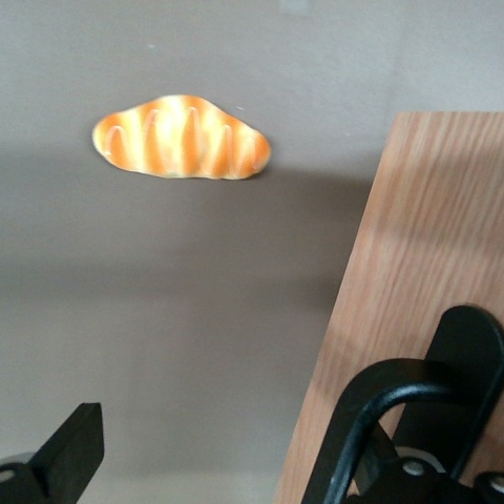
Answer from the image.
**Hey, in this wrist-cam shot, is the striped orange bread roll down or up from the handle?**
up

**To place the handle at the horizontal centre of the image, should we move it left or right?**
left

**What depth direction, closer to the camera or farther from it, takes the striped orange bread roll to the handle?**
closer

**Compared with the handle, is the striped orange bread roll further right or left in the photo?**
left

**Is the gripper opening of 100 mm too narrow to fit around the striped orange bread roll? Return a boolean.**
false

